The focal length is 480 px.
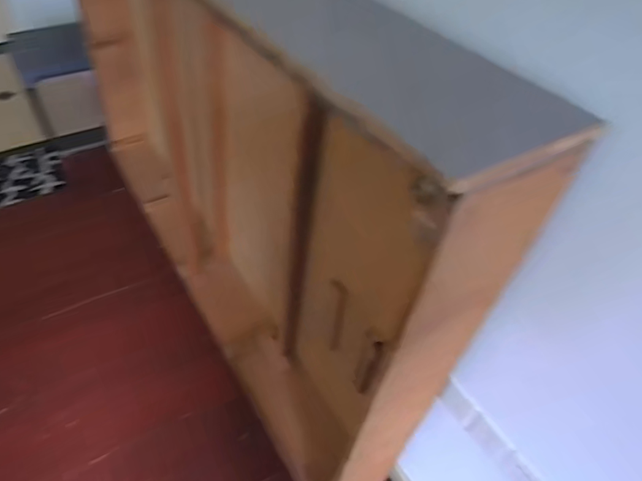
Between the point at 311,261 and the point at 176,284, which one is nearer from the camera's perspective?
the point at 311,261

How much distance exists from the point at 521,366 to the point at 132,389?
142.5 cm

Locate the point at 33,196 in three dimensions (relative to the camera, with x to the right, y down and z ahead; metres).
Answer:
(-1.407, -0.216, 2.141)

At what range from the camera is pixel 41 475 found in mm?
1492

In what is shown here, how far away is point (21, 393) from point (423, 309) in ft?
4.790

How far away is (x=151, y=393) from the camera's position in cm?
179.0

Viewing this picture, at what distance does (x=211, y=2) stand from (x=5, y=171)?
6.707 feet

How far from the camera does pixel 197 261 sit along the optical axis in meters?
1.926

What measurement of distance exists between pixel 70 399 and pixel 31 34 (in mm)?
1663

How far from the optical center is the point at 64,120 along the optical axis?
2.286 metres

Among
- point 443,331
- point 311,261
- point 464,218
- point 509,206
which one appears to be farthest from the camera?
point 311,261

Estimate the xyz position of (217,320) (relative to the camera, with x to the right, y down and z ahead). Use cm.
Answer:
(-41.8, 31.5, 184.5)

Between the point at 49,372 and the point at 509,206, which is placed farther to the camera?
the point at 49,372

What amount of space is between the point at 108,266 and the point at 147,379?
494 millimetres

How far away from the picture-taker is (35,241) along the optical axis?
1.827 meters

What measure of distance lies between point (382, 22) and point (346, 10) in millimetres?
96

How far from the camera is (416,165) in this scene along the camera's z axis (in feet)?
1.770

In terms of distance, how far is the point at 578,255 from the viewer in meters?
0.688

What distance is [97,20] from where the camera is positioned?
1.963 metres

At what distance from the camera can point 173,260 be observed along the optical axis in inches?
76.92

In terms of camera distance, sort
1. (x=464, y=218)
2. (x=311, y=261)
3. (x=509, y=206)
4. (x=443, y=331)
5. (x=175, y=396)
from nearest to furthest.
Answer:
(x=509, y=206), (x=464, y=218), (x=443, y=331), (x=311, y=261), (x=175, y=396)

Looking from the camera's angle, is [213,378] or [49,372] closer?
[49,372]

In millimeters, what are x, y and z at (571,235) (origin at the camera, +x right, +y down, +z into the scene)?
(318, -8, 678)
